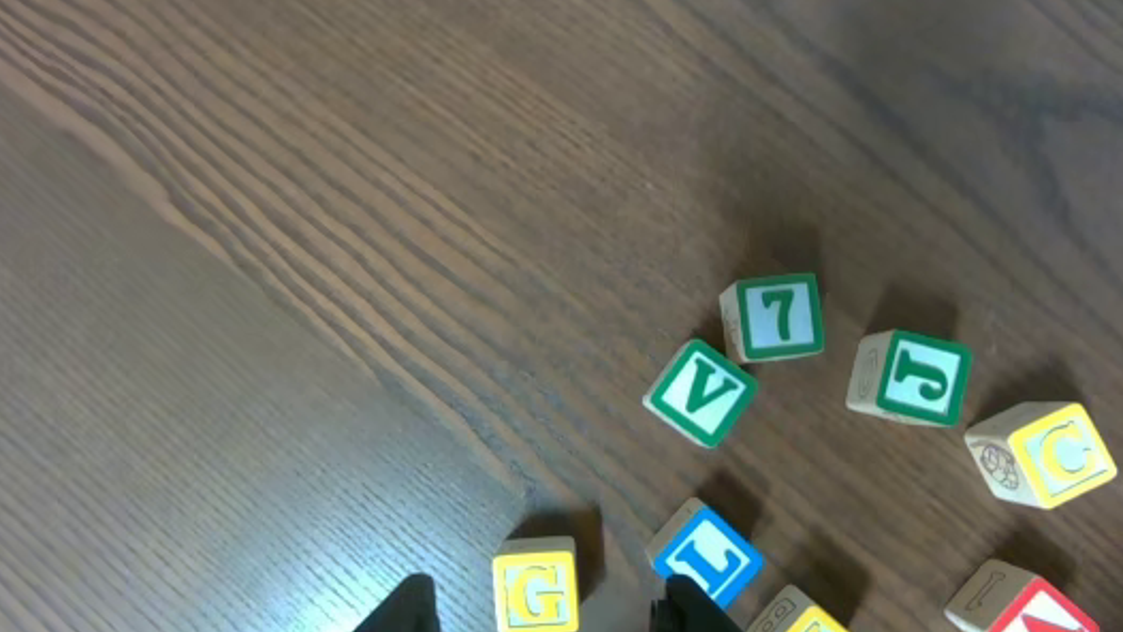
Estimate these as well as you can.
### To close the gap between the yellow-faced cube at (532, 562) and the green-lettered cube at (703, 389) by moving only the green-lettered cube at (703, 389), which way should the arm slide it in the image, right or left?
left

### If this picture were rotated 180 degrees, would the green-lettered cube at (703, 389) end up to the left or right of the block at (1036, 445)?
right

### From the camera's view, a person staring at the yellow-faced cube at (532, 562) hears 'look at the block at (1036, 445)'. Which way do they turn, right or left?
right

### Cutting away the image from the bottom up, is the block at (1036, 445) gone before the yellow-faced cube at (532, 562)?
no

